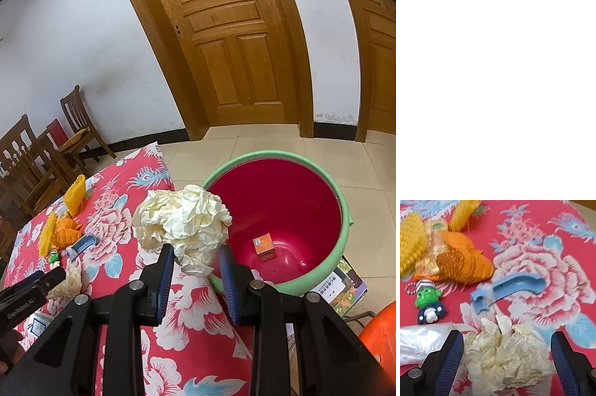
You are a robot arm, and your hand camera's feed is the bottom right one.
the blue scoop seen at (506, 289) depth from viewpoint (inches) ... 7.9
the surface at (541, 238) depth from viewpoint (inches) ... 10.1
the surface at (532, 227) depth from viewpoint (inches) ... 10.6
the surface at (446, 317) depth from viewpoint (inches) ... 7.3
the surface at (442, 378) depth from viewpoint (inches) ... 3.3
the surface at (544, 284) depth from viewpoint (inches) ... 7.6
